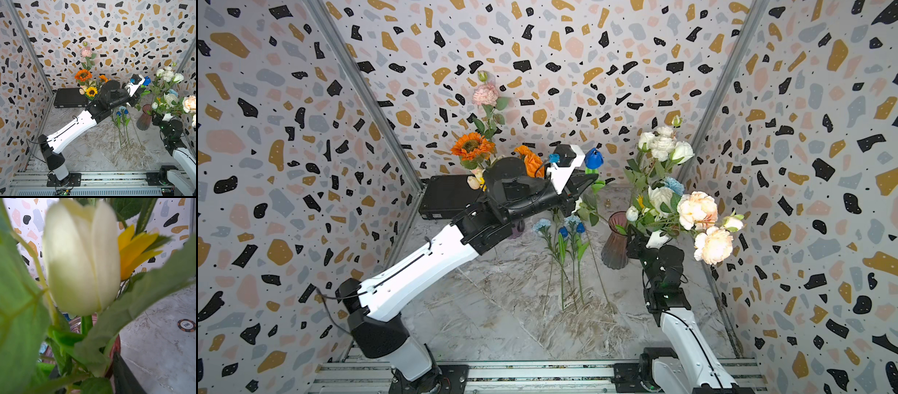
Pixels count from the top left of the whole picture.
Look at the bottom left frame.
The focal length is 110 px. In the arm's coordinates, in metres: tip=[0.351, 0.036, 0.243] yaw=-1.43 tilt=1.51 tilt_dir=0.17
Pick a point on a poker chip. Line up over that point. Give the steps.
Poker chip: at (187, 325)
Going straight down, the gripper lands at: (91, 357)
Error right in the image: about 0.194 m
Error up in the image: about 0.169 m
Image right, in the arm's axes = (cos(yaw), sin(yaw)) = (cos(-1.43), sin(-1.43)) = (0.140, -0.990)
Image up, in the arm's axes = (-sin(yaw), cos(yaw)) = (0.990, 0.140)
Move = error right * image right + error up * image up = 0.194 * (0.140, -0.990) + 0.169 * (0.990, 0.140) = (0.194, -0.168) m
Goal = tip + move = (0.351, 0.036) + (0.194, -0.168) = (0.545, -0.132) m
Distance to move = sqrt(0.194^2 + (-0.168)^2) = 0.257 m
Lined up before the move (within 0.02 m)? 0.257 >= 0.02, so no
